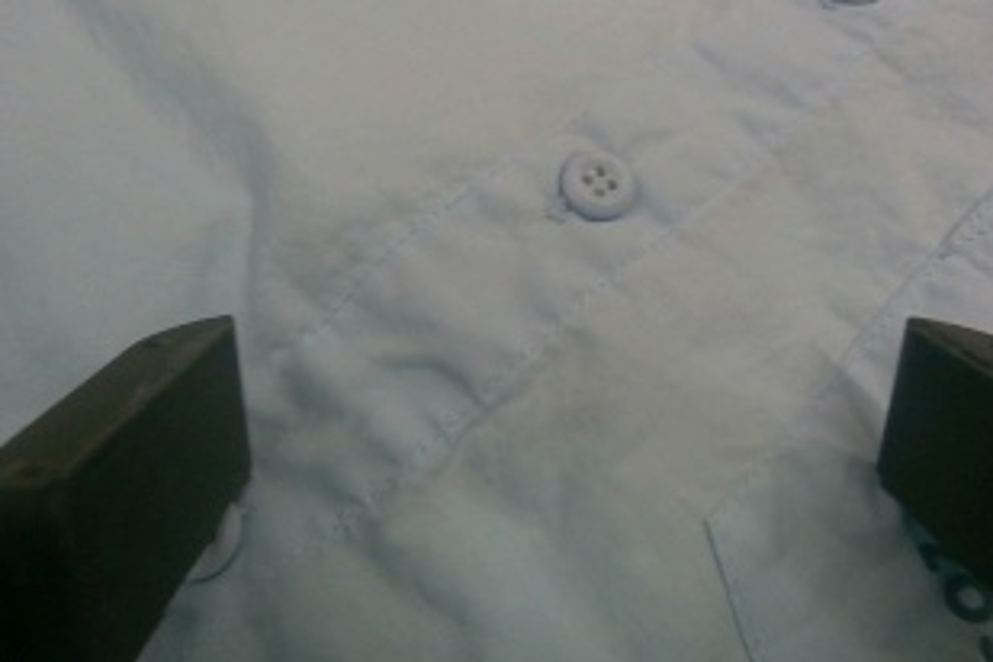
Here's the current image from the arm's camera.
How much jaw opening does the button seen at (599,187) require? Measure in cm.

around 1.5cm

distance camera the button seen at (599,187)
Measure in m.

around 0.136m

